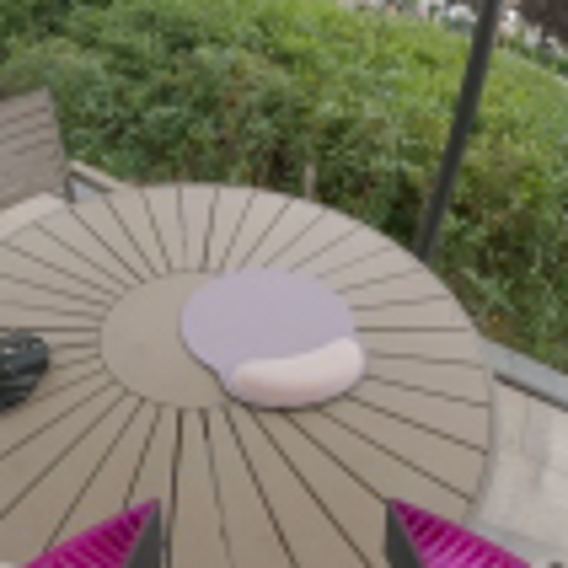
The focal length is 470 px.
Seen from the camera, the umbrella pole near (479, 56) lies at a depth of 35.6 inches.
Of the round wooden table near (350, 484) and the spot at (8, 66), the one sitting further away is the spot at (8, 66).
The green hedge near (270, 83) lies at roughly 80.3 inches from the camera.
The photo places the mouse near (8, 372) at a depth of 17.8 inches.
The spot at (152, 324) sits 23.3 inches from the camera.
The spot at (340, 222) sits 33.7 inches from the camera.
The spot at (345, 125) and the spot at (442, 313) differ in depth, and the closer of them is the spot at (442, 313).
